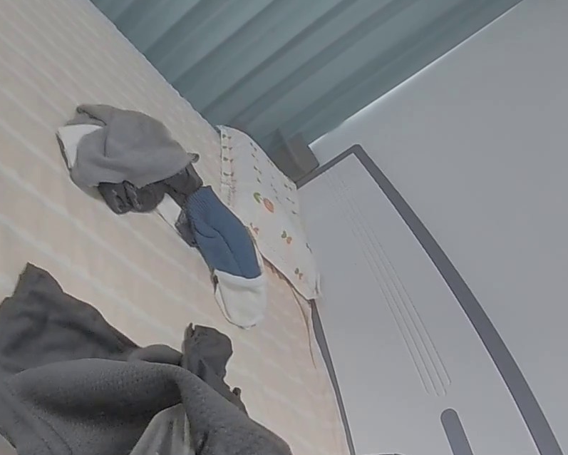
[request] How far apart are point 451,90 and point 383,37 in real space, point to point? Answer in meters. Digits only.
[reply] 0.42
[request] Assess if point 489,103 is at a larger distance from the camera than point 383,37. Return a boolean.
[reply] false
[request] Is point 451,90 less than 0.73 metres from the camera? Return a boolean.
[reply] false
